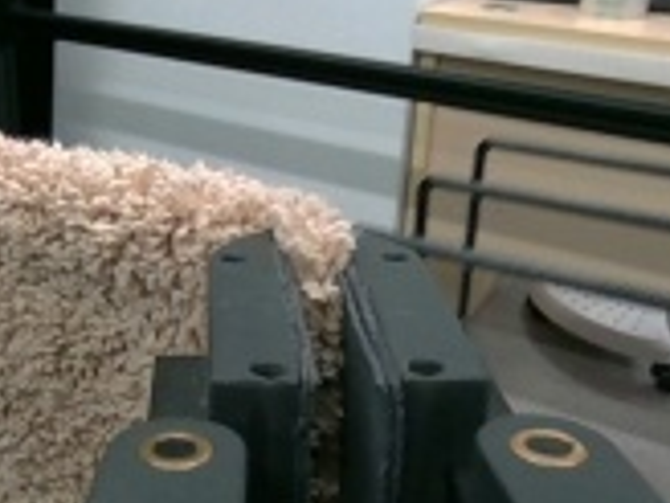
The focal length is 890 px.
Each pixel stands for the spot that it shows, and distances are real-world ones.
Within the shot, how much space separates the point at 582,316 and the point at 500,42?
2.377ft

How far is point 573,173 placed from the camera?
146.6 cm

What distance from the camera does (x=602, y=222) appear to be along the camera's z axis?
1.477 metres

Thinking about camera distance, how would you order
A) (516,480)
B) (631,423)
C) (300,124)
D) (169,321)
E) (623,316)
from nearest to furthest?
(516,480)
(169,321)
(300,124)
(631,423)
(623,316)

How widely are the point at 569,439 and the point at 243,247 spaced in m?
0.049

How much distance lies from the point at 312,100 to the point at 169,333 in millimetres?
1483

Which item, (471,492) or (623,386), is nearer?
(471,492)

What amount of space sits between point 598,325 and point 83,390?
183.0 cm

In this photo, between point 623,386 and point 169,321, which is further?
point 623,386

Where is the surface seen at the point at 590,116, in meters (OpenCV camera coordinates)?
(0.296, -0.159, 1.087)

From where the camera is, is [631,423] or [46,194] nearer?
[46,194]

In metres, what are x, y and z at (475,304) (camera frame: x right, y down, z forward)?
(0.322, 0.124, 2.139)

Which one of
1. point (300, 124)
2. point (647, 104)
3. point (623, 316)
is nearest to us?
point (647, 104)

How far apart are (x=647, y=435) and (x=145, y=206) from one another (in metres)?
1.719

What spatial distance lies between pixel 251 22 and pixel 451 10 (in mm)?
361

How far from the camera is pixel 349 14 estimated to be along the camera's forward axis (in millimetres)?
1496

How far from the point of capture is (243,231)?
0.119 metres

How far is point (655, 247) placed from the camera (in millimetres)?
1454

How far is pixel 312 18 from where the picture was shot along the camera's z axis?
1.530 m

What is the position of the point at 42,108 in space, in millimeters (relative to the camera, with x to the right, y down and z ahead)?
(-544, -267, 1600)

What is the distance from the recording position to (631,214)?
1.447m

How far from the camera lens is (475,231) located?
1590mm

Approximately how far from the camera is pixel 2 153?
6.06 inches
